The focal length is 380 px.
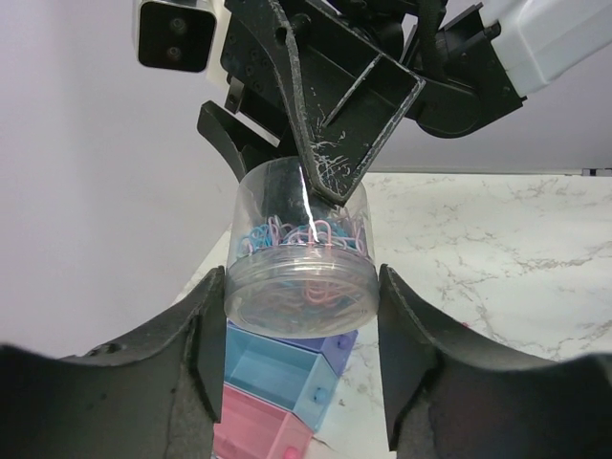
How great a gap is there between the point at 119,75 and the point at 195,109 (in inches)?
6.28

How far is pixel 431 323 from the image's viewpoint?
0.090 meters

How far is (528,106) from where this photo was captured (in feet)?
2.075

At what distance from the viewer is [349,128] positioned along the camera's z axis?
155mm

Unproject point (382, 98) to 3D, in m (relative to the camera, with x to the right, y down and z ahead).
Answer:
(0.032, -0.060, 0.171)

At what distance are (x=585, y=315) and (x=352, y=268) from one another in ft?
1.550

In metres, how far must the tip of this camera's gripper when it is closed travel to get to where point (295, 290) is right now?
0.025

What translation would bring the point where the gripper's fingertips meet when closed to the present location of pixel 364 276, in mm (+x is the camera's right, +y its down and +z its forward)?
(20, -3, -20)

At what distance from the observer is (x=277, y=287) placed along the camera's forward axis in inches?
4.85

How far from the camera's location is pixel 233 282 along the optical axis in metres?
0.129

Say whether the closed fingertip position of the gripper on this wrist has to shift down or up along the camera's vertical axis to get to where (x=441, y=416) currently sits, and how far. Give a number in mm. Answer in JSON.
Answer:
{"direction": "down", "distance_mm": 17}

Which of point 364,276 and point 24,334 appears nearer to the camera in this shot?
point 364,276

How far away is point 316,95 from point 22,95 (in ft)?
1.711

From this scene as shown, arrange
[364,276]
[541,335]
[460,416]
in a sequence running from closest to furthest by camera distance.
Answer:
1. [460,416]
2. [364,276]
3. [541,335]

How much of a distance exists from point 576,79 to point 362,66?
57.9 centimetres

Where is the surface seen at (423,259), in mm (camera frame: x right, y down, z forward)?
(178, 46, 597)

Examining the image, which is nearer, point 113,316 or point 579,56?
point 579,56

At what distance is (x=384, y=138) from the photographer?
155 millimetres

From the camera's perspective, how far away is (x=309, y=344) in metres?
0.492

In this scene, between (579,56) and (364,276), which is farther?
(579,56)

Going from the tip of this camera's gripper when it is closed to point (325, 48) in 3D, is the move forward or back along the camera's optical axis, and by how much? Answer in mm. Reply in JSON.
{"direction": "forward", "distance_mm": 26}

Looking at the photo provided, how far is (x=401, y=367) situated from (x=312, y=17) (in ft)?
0.509

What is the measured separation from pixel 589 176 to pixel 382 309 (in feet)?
2.211

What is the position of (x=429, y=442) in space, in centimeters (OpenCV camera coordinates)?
(2.5, 4.4, 7.8)

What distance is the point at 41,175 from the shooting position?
0.519 meters

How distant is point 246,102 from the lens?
0.705 ft

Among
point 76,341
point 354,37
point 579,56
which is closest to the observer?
point 354,37
